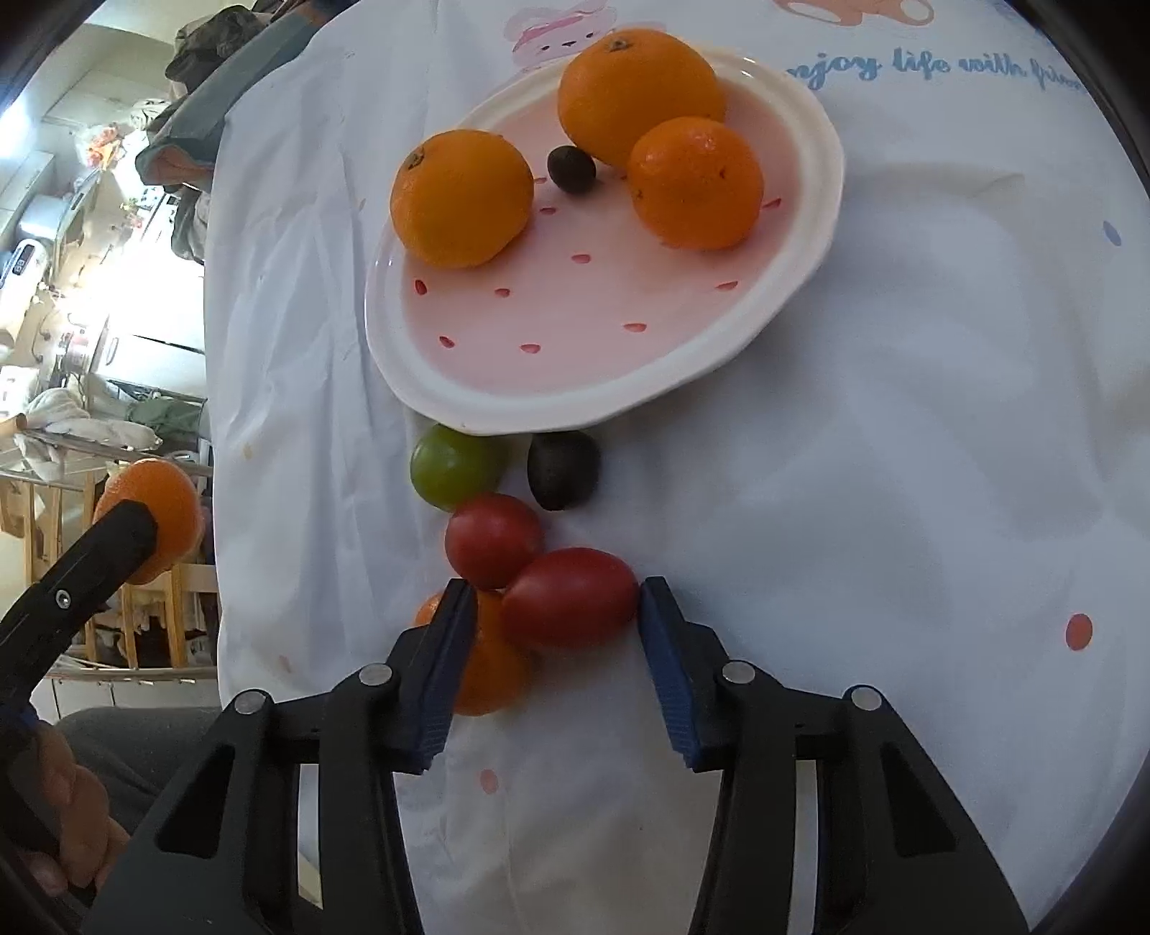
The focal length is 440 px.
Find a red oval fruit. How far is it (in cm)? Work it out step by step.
Location: (572, 608)
Edges: (502, 600), (637, 596)
Size in the image = √((637 − 502)² + (600 − 596)²) = 135 px
True size ≈ 3.7 cm
Distance = focal length × true size ÷ size in the image = 440 × 3.7 ÷ 135 = 12.1 cm
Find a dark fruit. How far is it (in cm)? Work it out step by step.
Location: (563, 468)
Edges: (527, 474), (601, 467)
Size in the image = √((601 − 527)² + (474 − 467)²) = 74 px
True size ≈ 2.3 cm
Distance = focal length × true size ÷ size in the image = 440 × 2.3 ÷ 74 = 13.7 cm
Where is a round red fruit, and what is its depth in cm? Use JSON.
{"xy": [494, 540], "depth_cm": 13.1}
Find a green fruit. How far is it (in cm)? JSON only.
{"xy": [455, 464], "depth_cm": 14.3}
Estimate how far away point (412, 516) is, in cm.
16.8
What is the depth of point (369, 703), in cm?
6.8
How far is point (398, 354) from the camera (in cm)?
16.1
